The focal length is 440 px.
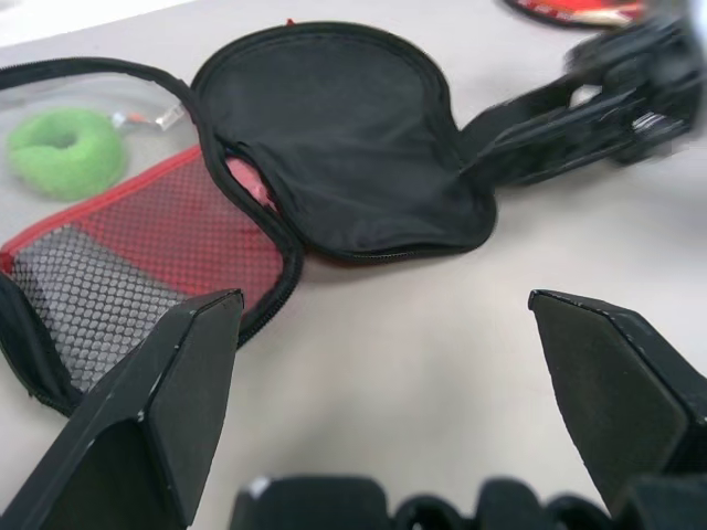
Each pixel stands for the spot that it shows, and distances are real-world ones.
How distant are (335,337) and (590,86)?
0.17 meters

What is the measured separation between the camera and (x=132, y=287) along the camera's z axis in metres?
0.18

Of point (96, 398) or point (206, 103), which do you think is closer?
point (96, 398)

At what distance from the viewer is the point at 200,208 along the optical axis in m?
0.21

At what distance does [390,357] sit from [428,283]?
0.04m

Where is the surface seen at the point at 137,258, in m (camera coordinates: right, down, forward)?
(-0.097, -0.004, 0.195)

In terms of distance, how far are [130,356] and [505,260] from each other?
0.556 feet

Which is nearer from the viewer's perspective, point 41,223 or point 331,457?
point 331,457

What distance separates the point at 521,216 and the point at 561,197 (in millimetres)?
27

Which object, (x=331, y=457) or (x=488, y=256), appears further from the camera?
(x=488, y=256)

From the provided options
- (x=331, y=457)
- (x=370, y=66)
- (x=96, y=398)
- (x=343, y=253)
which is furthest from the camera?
(x=370, y=66)

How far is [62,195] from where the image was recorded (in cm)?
21.9

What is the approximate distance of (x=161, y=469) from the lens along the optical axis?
62 mm

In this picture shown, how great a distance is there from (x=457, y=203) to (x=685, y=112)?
10.6 cm

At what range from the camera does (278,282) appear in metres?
0.19

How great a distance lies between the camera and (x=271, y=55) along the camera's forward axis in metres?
0.30

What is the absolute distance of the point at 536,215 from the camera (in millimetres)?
215

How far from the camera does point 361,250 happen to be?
0.20 metres

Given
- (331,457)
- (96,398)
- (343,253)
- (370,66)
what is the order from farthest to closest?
1. (370,66)
2. (343,253)
3. (331,457)
4. (96,398)

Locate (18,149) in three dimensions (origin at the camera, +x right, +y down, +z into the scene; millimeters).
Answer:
(-187, -66, 239)

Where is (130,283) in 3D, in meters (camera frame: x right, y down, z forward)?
(-0.096, 0.007, 0.186)

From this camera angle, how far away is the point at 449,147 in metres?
0.24
